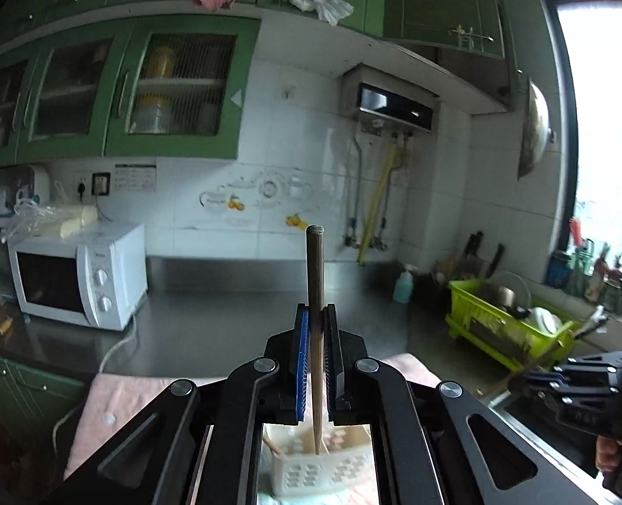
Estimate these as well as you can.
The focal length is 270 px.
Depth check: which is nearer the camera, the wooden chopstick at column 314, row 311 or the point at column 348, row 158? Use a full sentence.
When the wooden chopstick at column 314, row 311 and the point at column 348, row 158 are compared by distance to the camera, the closer is the wooden chopstick at column 314, row 311.
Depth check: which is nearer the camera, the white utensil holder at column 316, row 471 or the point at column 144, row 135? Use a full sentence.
When the white utensil holder at column 316, row 471 and the point at column 144, row 135 are compared by distance to the camera, the closer is the white utensil holder at column 316, row 471.
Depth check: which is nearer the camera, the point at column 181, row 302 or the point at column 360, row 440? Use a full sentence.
When the point at column 181, row 302 and the point at column 360, row 440 are compared by distance to the camera, the closer is the point at column 360, row 440.
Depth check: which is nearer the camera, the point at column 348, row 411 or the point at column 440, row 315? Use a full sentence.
When the point at column 348, row 411 and the point at column 440, row 315 are compared by distance to the camera, the closer is the point at column 348, row 411.
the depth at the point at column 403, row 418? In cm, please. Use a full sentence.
The distance from the camera to the point at column 403, row 418 is 5.8 cm.
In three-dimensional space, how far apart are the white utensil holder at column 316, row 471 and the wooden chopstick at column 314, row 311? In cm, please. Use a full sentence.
Measured point to point, the white utensil holder at column 316, row 471 and the wooden chopstick at column 314, row 311 are 28.0 cm apart.
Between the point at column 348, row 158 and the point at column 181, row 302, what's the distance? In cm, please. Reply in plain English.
Straight-line distance, the point at column 348, row 158 to the point at column 181, row 302: 84.0 cm.
